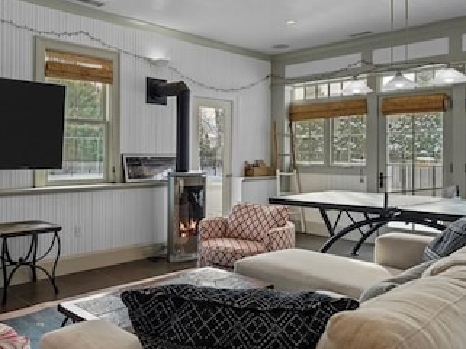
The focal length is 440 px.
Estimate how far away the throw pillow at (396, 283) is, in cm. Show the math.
Edge pixels: (357, 298), (436, 261)
Actual size ~ 29.3 cm
Apparent size = sqrt((436 - 357)**2 + (298 - 261)**2) = 87 px
Depth = focal length * actual size / apparent size = 440 * 29.3 / 87 = 148.2 cm
